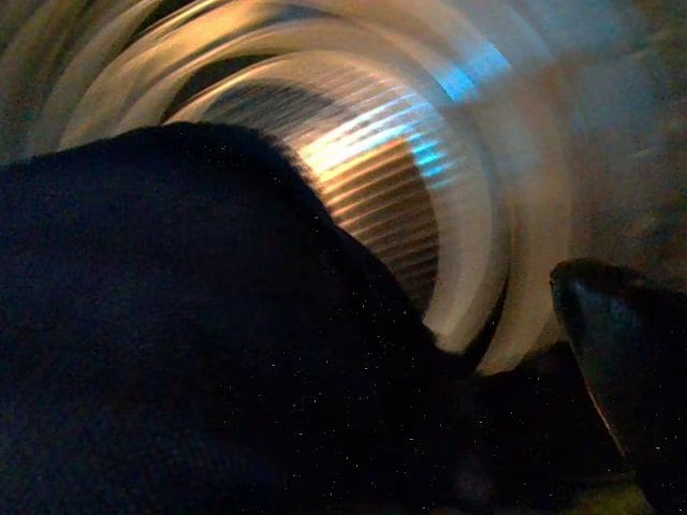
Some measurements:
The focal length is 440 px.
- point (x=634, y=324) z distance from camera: 2.7 inches
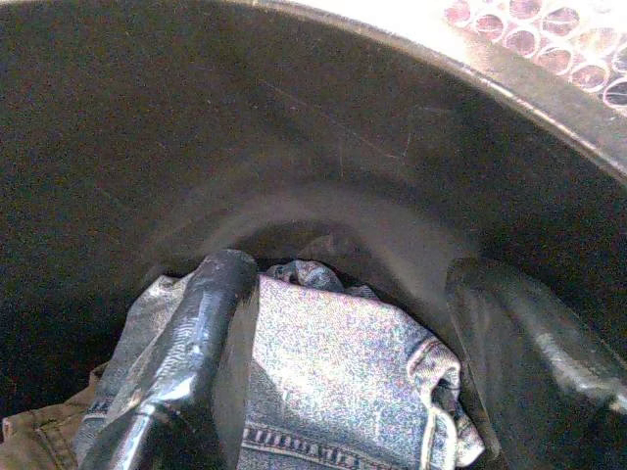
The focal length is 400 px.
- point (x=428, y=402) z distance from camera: 7.4 inches
